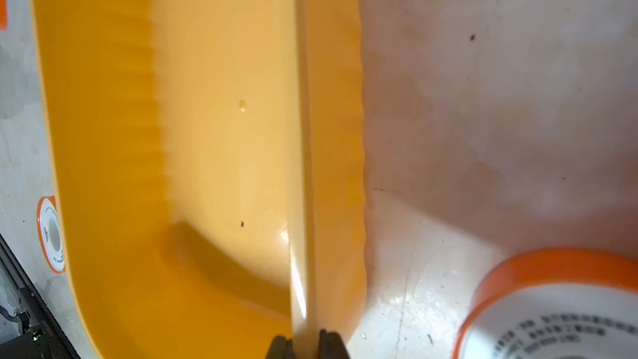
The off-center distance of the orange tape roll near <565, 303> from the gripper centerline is 2.7 inches to the right.
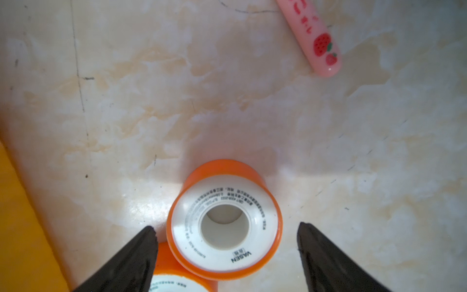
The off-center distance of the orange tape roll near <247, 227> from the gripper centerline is 0.5 inches to the right.
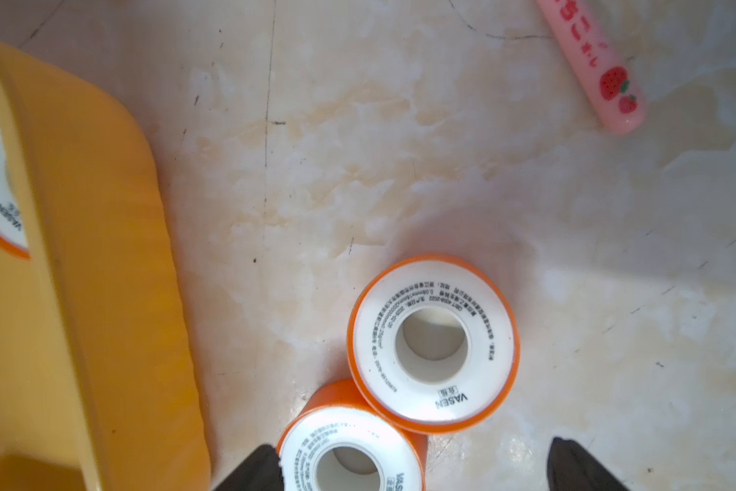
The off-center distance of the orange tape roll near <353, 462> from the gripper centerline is 1.4 inches to the left.
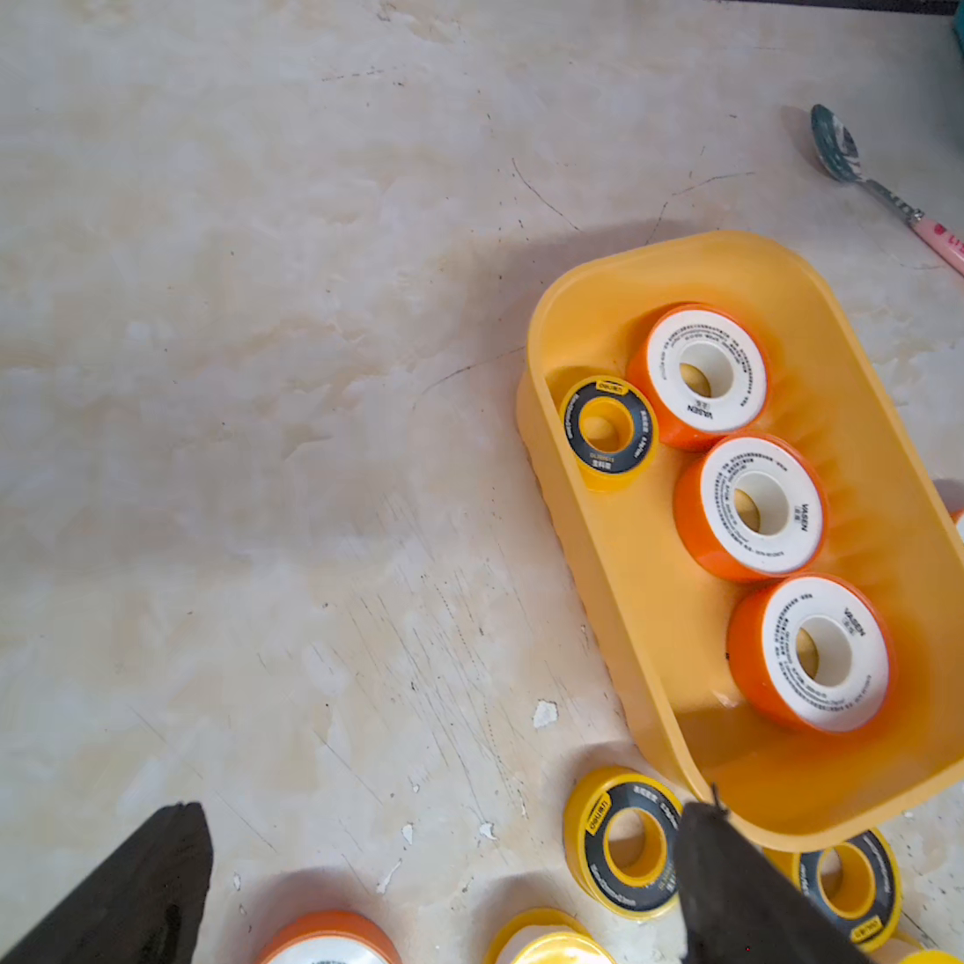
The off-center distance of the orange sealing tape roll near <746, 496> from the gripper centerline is 6.8 inches to the right.
